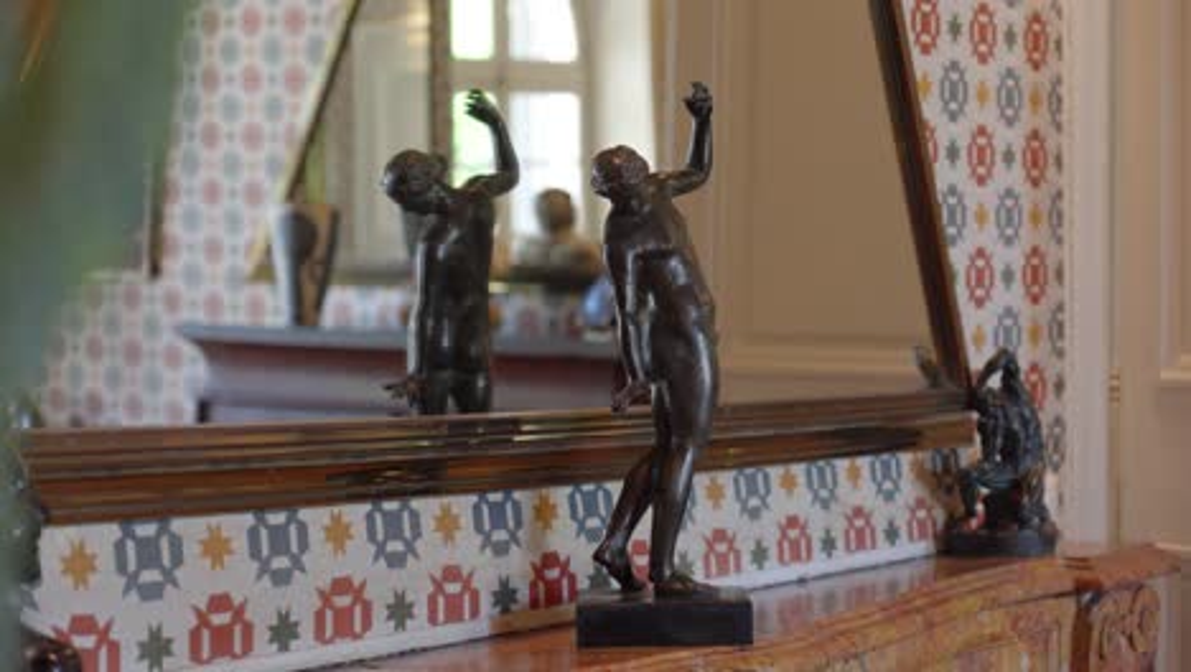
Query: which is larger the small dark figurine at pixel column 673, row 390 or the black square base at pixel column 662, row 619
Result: The small dark figurine.
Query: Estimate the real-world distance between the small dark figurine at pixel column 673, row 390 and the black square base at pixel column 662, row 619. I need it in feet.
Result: ~0.5ft.
